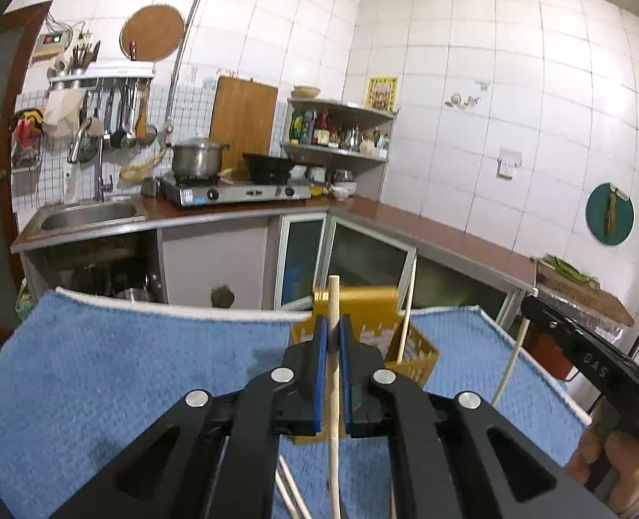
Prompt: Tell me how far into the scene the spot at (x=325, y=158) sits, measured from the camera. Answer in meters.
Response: I'd estimate 1.978 meters.

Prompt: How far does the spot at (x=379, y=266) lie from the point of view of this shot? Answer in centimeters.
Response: I'd say 135.9 centimeters.

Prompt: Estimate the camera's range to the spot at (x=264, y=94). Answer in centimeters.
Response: 149.7 centimeters, roughly.

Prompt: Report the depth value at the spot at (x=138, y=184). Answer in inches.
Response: I'd estimate 46.6 inches.

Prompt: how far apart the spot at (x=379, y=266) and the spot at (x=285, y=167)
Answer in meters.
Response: Around 0.714 meters.

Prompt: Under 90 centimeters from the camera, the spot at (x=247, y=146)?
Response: no

